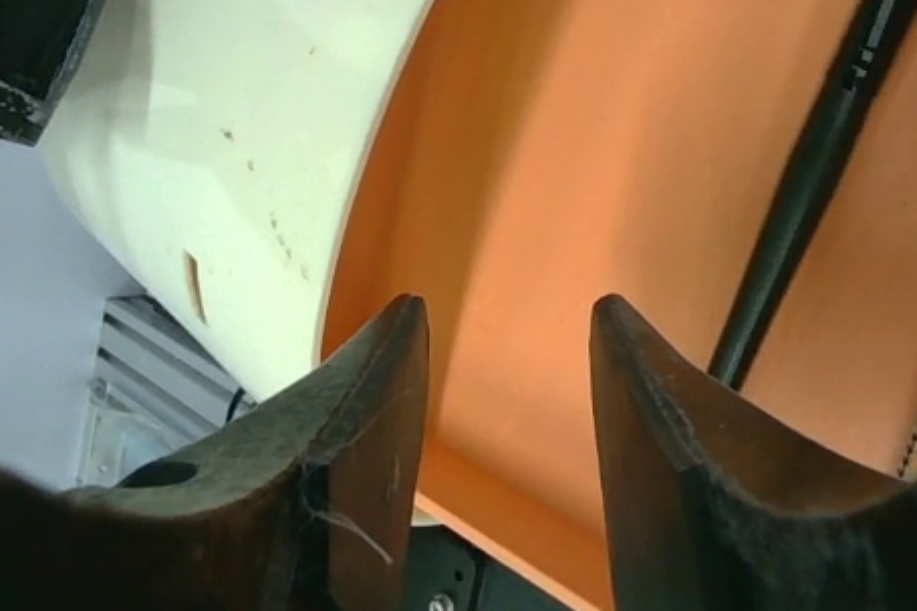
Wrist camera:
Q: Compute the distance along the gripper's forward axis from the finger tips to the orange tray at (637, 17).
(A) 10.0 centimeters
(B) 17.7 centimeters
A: (A)
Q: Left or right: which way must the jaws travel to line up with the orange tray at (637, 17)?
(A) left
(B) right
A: (B)
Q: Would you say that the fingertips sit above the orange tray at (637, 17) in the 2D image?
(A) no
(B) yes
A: (A)
